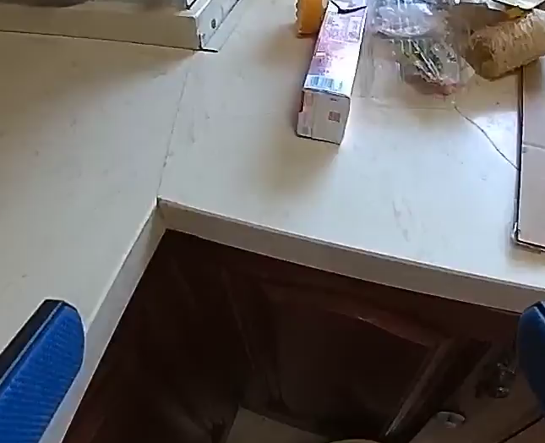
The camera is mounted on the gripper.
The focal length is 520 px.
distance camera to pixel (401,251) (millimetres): 356
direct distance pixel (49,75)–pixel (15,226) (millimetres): 193
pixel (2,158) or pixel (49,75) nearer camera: pixel (2,158)
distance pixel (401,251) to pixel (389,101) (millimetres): 155
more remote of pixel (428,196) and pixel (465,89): pixel (465,89)
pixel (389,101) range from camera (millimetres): 444
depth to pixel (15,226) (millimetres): 389
